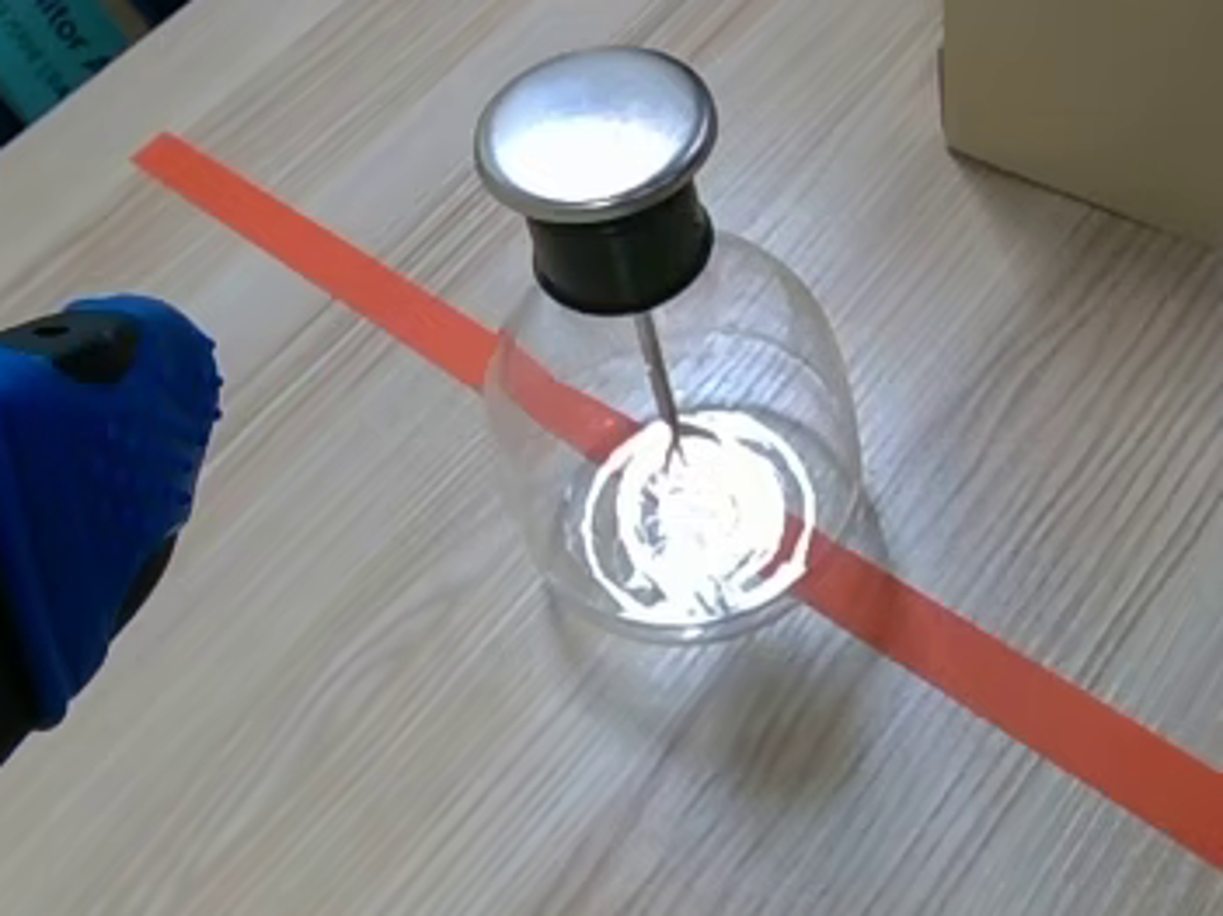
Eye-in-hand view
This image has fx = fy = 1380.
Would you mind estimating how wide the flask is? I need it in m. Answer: 0.082 metres
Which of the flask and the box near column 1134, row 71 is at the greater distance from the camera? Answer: the box
